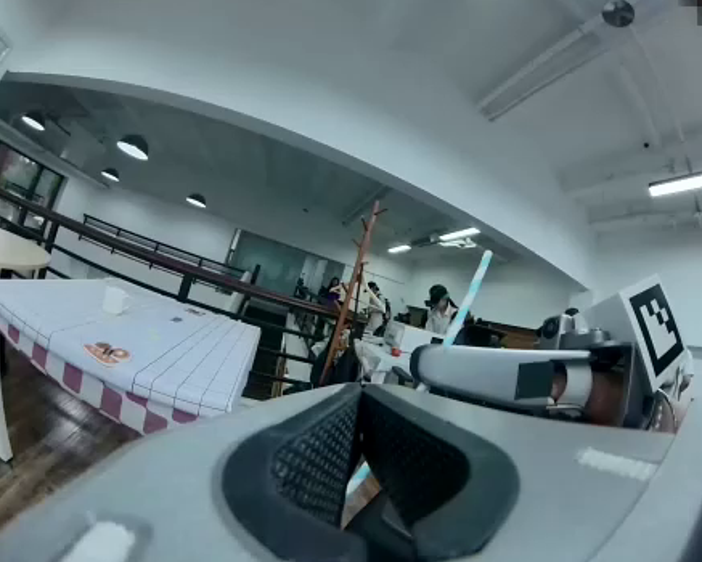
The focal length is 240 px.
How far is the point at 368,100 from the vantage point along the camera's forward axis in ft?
5.79

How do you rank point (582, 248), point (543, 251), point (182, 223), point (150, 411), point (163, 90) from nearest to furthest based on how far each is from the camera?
point (150, 411) < point (163, 90) < point (543, 251) < point (582, 248) < point (182, 223)

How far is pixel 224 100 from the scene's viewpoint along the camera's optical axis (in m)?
1.41

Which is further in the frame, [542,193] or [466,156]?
[542,193]

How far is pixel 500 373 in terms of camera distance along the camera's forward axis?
12.9cm

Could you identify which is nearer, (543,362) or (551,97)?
(543,362)

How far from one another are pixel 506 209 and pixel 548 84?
4.178 ft

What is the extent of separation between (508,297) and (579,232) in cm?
189.8

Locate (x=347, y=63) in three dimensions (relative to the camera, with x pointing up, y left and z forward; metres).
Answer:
(1.936, 0.038, 1.701)

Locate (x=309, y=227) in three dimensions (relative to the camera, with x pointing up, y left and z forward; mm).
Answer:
(1349, 1051, 5936)

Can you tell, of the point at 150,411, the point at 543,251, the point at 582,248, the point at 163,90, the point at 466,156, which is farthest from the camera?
the point at 582,248

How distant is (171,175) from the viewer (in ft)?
16.95

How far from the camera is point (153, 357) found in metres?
0.60

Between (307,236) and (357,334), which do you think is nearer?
(357,334)

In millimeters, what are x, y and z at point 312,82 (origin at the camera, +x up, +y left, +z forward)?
(1620, 324, 1623)

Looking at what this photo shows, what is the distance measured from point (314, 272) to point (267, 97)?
484.3 centimetres

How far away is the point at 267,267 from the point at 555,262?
18.777 ft

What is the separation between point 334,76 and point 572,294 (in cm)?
447.1

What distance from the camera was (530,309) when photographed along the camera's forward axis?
147.44 inches

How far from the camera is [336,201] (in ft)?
18.48

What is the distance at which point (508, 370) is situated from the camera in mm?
127

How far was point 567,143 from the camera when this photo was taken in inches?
78.10

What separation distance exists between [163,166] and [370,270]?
20.029 ft
